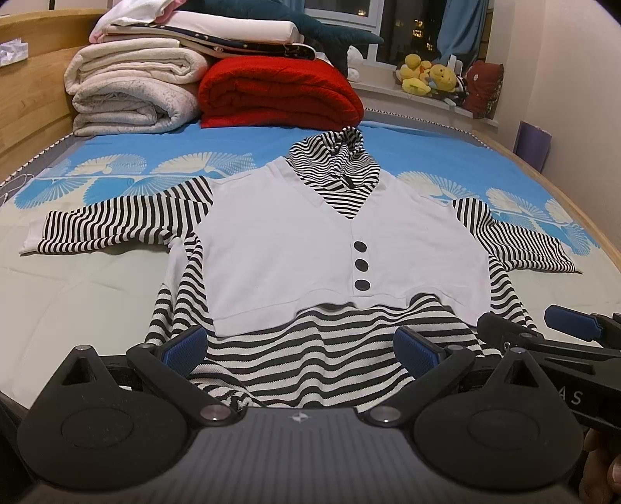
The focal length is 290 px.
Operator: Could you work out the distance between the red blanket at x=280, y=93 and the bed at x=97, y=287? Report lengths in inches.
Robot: The distance is about 32.0 in.
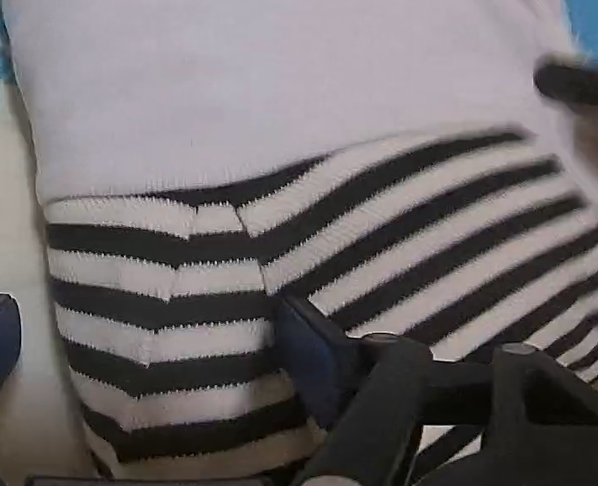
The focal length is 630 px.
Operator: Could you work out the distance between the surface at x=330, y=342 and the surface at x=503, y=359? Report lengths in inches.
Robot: The distance is about 1.3 in.
